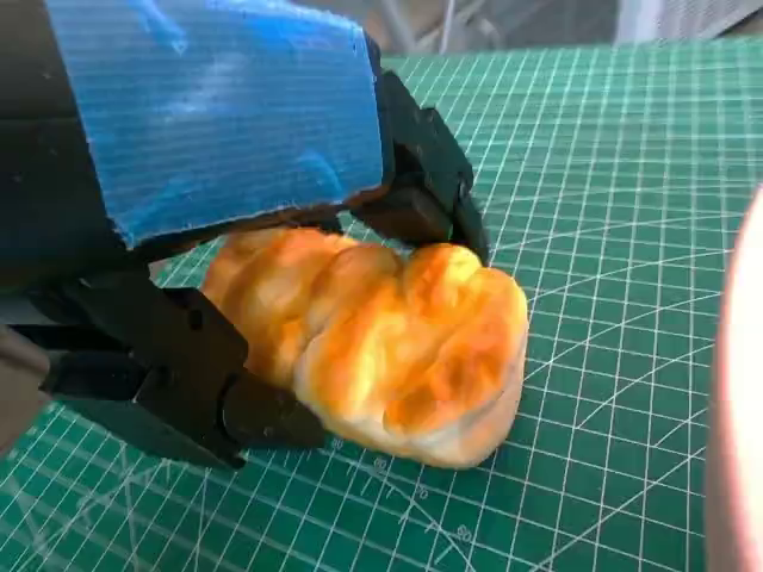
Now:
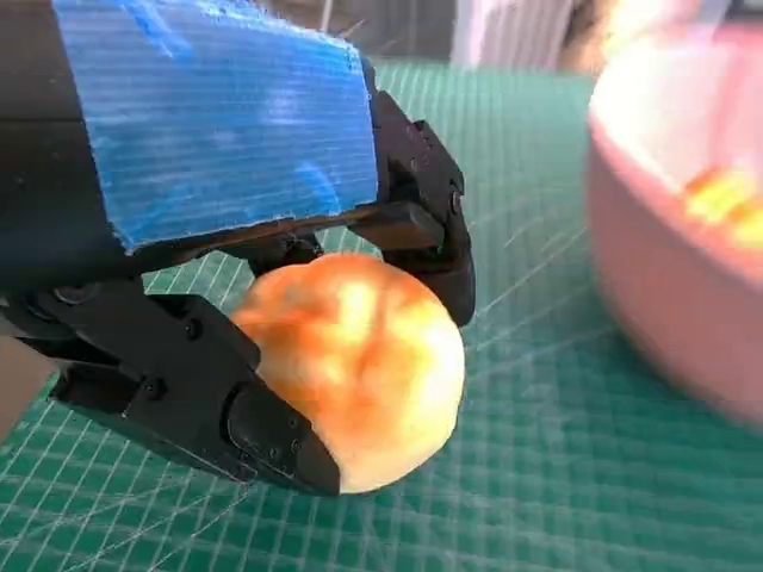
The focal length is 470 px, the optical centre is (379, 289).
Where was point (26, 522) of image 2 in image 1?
out of view
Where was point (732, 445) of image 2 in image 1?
out of view
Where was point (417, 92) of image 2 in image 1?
[497, 97]
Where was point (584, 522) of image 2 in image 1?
out of view
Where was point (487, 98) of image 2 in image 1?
[610, 94]
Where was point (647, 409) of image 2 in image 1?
out of view
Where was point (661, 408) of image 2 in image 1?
out of view
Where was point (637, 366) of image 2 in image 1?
out of view
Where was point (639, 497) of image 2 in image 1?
out of view
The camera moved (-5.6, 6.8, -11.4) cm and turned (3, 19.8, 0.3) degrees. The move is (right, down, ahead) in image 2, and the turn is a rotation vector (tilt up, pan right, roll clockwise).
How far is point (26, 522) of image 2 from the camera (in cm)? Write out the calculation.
In image 1: out of view, so can't triangulate
Depth ≈ 15.6 cm
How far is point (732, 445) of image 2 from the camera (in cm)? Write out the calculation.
In image 1: out of view, so can't triangulate
Depth ≈ 17.6 cm
